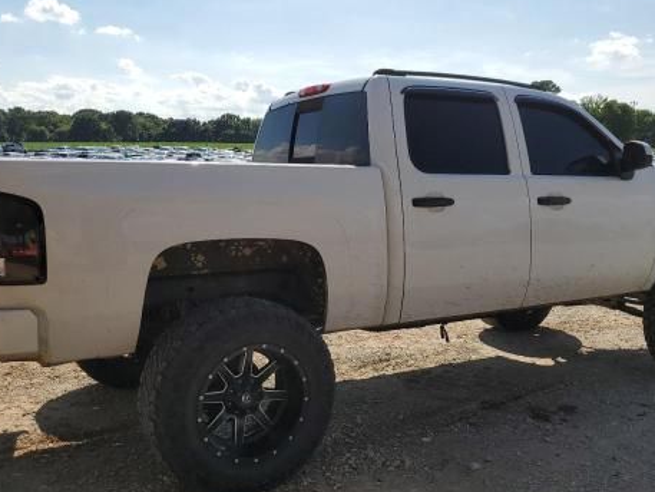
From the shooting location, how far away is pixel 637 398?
4.85 m

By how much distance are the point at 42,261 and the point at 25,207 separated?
0.24 meters

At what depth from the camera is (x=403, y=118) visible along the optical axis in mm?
3954

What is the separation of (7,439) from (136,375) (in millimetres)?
956

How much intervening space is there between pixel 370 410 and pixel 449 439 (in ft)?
2.13

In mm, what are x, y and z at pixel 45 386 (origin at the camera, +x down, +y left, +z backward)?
(1002, 2016, -5056)

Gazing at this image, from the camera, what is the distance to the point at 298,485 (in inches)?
140

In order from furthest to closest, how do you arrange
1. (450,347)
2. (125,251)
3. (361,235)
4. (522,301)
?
(450,347)
(522,301)
(361,235)
(125,251)

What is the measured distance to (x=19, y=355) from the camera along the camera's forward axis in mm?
2982

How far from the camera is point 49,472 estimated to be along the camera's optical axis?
12.1 feet

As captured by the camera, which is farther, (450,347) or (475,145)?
(450,347)

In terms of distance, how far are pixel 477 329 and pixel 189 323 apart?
4203mm

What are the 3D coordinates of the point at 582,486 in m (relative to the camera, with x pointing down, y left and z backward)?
(1.22, -1.29, -3.52)

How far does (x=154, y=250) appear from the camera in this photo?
313 centimetres

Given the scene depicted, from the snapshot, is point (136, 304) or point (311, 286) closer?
point (136, 304)

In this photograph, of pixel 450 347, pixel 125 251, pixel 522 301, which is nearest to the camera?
pixel 125 251

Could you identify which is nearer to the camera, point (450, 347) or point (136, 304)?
point (136, 304)

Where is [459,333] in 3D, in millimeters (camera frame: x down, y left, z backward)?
(839, -1270, -6686)

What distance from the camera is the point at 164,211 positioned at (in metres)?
3.13

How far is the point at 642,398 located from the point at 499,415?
44.8 inches

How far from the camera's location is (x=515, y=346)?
20.5 feet

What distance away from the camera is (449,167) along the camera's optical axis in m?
4.05

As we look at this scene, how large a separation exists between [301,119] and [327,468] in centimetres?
222
